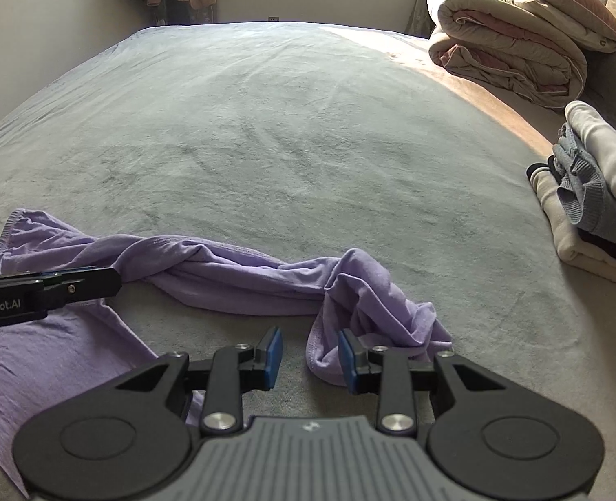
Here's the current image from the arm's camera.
<question>Distance of the bunched cuff located at column 372, row 304 from camera < 10 centimeters?</question>
<answer>no</answer>
<question>closer to camera: the point at column 296, row 44 or the point at column 376, row 337?</question>
<answer>the point at column 376, row 337</answer>
<question>Between the point at column 215, row 324 and the point at column 233, row 80, how much farther out is the latter?</question>
<answer>31.7 centimeters</answer>
<question>Say the depth of the point at column 392, row 172.</question>
<answer>33.2 centimeters</answer>
<question>Does the point at column 390, row 191 lie farther from the camera than the point at column 261, row 404?</question>
<answer>yes</answer>
